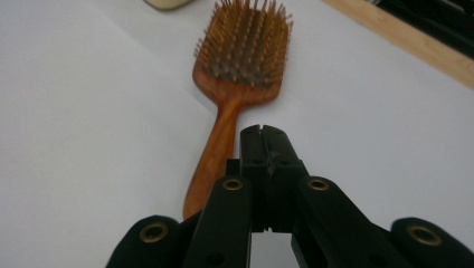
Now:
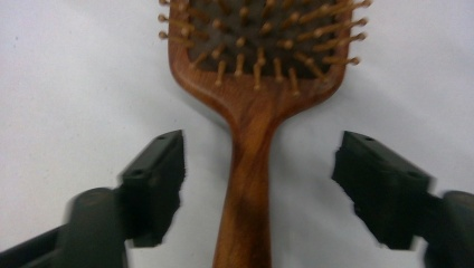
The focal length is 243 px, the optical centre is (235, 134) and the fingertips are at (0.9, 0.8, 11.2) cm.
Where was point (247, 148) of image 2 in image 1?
[225, 112]
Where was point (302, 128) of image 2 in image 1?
[256, 119]
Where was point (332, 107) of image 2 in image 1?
[274, 113]
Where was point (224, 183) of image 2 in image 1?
[210, 129]
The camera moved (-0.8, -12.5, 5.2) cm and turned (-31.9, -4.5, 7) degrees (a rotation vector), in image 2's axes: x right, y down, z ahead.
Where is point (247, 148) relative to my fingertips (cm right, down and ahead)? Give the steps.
In image 1: (225, 112)
Lens distortion: small
With the camera's turn undone = (225, 112) rotated by (31.9, 4.5, -7) degrees = (231, -49)
Shift in y = -49 - 148 = -197 px
Pixels from centre = -49 - 134 = -183 px
Depth = (focal length × move down - pixels from centre × move ahead) / shift = (243 × (-12.5) - (-183) × 5.2) / (-197) = (-3037.5 - (-951.6)) / (-197) = -2085.9 / (-197) = 10.6 cm
Right of the camera = (x - centre x) × depth / focal length = (247 - 235) × 10.6 / 243 = 0.5 cm
Down from the camera = (y - centre y) × depth / focal length = (148 - 134) × 10.6 / 243 = 0.6 cm
Offset = (right, down, depth) - fingertips = (0.5, 0.6, 10.6) - (0.9, 0.8, 11.2) = (-0.4, -0.2, -0.6) cm
Is that point where the fingertips would close? yes
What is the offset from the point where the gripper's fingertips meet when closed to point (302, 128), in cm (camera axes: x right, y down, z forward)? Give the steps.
In image 1: (256, 119)
Lens distortion: small
With the camera's turn undone = (256, 119) rotated by (31.9, 4.5, -7) degrees = (271, -45)
Shift in y = -45 - 128 = -173 px
Pixels from centre = -45 - 134 = -179 px
Depth = (focal length × move down - pixels from centre × move ahead) / shift = (243 × (-12.5) - (-179) × 5.2) / (-173) = (-3037.5 - (-930.8)) / (-173) = -2106.7 / (-173) = 12.2 cm
Right of the camera = (x - centre x) × depth / focal length = (302 - 235) × 12.2 / 243 = 3.4 cm
Down from the camera = (y - centre y) × depth / focal length = (128 - 134) × 12.2 / 243 = -0.3 cm
Offset = (right, down, depth) - fingertips = (3.4, -0.3, 12.2) - (0.9, 0.8, 11.2) = (2.5, -1.1, 1.0) cm
Is that point where the fingertips would close? maybe
